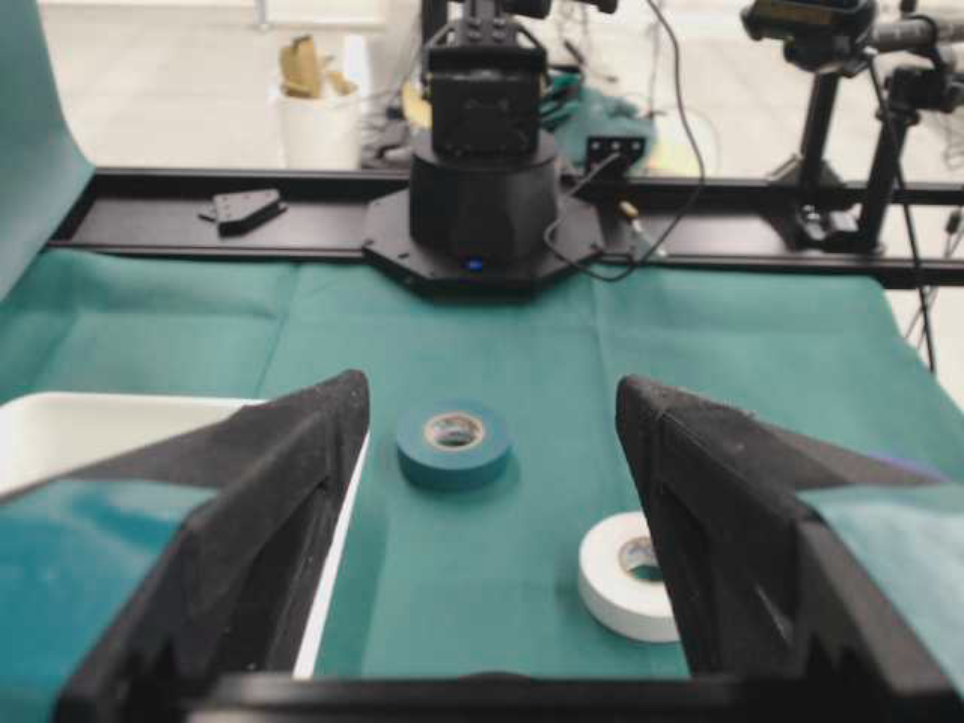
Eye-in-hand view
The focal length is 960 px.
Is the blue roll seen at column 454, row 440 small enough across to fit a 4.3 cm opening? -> No.
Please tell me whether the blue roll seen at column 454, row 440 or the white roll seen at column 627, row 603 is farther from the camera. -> blue roll
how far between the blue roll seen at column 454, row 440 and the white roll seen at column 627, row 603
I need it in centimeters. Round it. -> 16
